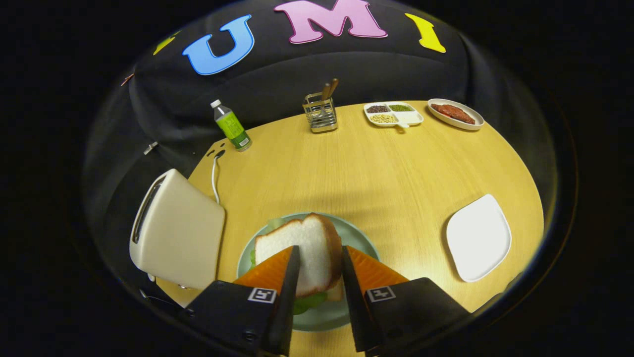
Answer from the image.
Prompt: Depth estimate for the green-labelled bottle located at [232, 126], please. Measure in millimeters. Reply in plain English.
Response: The green-labelled bottle located at [232, 126] has a depth from the camera of 433 millimeters.

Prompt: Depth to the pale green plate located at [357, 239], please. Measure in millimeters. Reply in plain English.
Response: From where the picture was taken, the pale green plate located at [357, 239] is about 201 millimeters away.

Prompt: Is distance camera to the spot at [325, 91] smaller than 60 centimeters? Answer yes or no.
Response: Yes

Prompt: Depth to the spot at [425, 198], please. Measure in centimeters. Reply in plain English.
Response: In this image, the depth of the spot at [425, 198] is roughly 22.8 centimeters.

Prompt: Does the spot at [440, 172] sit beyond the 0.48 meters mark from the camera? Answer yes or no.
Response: No

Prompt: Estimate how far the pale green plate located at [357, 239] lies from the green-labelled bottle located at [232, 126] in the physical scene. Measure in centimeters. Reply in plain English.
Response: The direct distance between the green-labelled bottle located at [232, 126] and the pale green plate located at [357, 239] works out to 50.5 centimeters.

